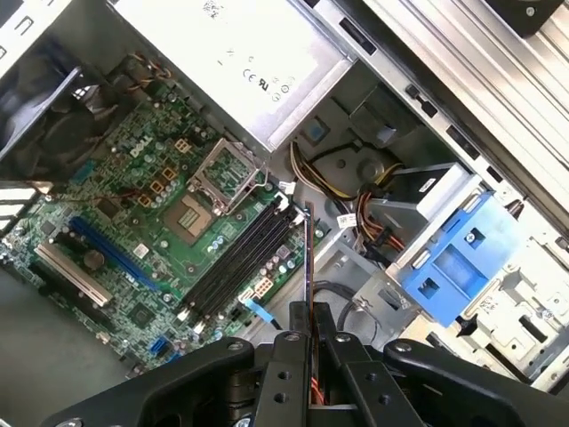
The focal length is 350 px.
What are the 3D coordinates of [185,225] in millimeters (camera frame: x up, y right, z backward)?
(-8, -103, -364)

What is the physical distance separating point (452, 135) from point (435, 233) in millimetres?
63

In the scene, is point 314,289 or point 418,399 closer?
point 418,399

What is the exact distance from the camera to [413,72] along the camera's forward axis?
0.211m

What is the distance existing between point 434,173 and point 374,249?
0.464 feet

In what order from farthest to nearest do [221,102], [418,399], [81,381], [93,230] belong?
[93,230] → [81,381] → [221,102] → [418,399]

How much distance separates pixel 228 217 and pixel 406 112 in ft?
0.684

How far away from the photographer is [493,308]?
237mm

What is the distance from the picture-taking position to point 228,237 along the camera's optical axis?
0.368 meters

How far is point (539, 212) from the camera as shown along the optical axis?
0.228 m

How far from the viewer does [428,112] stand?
0.217 metres

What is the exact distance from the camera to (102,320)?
14.40 inches

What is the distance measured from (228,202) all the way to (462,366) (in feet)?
0.942

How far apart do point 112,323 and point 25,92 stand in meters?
0.245

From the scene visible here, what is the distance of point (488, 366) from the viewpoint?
239 mm

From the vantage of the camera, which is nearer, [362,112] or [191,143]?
[362,112]

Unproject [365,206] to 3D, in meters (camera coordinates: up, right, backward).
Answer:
(0.011, 0.080, -0.348)

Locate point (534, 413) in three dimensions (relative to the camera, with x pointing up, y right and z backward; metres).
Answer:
(-0.042, 0.054, -0.075)

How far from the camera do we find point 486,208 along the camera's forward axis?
0.727ft

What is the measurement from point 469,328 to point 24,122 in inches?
12.48

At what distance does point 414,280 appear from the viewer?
22.3 centimetres

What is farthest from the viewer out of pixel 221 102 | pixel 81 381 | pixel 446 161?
pixel 81 381
